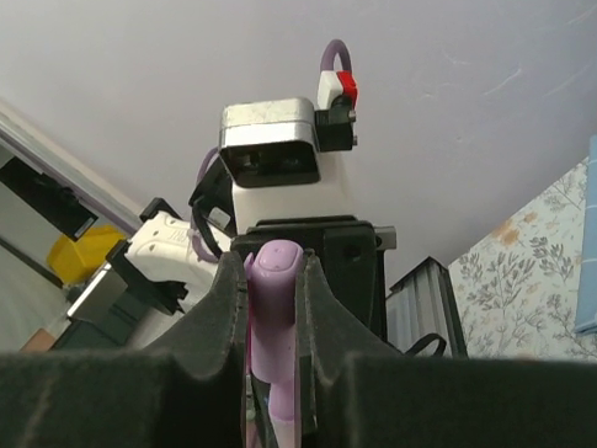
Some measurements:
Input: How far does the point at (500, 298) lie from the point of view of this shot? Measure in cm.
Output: 61.3 centimeters or so.
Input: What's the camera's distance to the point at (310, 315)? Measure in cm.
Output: About 9.6 centimeters from the camera.
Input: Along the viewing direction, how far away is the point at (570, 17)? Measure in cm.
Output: Roughly 61.3 centimeters.
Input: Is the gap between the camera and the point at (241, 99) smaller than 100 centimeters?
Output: yes
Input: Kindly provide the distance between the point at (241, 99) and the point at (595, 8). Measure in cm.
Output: I get 48.2 centimeters.
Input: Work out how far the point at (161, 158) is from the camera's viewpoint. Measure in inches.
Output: Its depth is about 31.4 inches.
